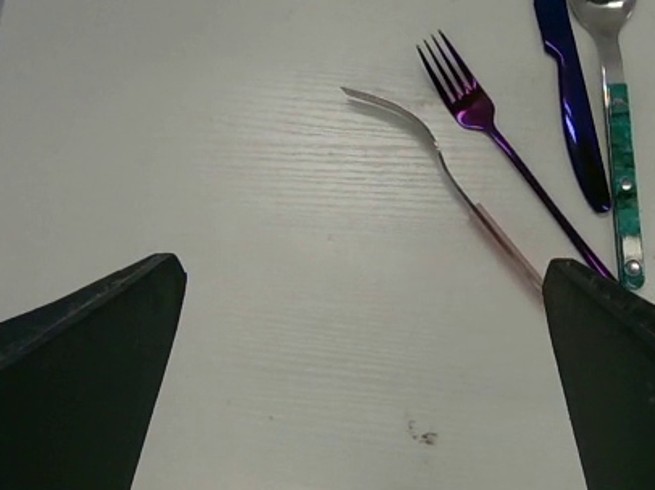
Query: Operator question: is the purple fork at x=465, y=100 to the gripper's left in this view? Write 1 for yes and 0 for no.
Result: 0
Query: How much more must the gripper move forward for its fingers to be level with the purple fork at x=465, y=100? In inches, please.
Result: 7.6
